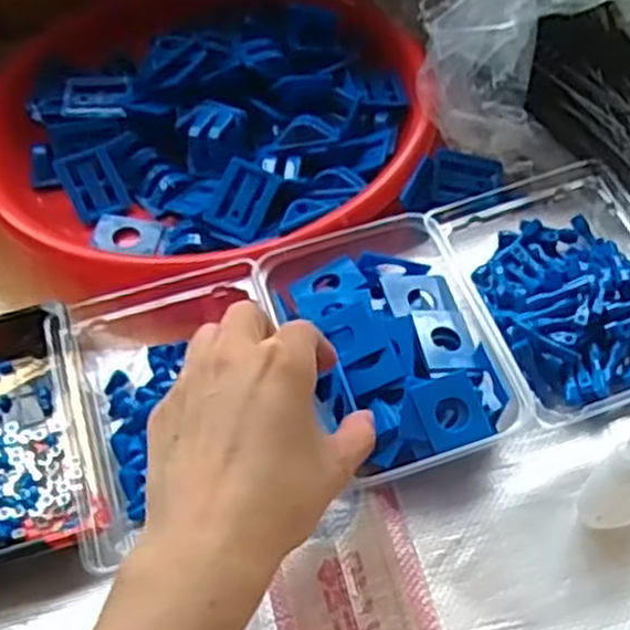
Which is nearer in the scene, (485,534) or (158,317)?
(485,534)

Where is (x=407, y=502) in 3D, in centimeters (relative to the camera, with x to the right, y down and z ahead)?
(4.8, 9.8, 43.1)

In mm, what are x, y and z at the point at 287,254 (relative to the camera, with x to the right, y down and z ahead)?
(-13, -33, 514)

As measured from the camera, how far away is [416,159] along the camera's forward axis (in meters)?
0.559

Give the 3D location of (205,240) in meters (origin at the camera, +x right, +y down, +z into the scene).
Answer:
(-0.065, -0.043, 0.560)

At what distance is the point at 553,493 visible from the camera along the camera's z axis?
16.30 inches

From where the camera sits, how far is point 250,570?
302mm

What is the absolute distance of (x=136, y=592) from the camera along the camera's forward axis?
0.293 metres

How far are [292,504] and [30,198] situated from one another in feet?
1.169

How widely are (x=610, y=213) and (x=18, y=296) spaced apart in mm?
375

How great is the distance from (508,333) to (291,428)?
17.5 centimetres

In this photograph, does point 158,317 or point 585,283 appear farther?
point 158,317

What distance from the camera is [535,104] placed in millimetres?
548

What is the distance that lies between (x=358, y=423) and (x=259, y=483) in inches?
3.68

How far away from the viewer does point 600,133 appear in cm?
53.0

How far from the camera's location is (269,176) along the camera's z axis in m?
0.558

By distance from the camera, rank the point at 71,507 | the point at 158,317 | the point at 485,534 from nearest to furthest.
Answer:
1. the point at 485,534
2. the point at 71,507
3. the point at 158,317

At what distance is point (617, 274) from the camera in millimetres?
483

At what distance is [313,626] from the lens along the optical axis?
39.2cm

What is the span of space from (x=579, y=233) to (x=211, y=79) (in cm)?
27.0

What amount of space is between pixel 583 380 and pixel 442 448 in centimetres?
9.0

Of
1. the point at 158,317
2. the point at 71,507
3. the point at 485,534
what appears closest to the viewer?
the point at 485,534
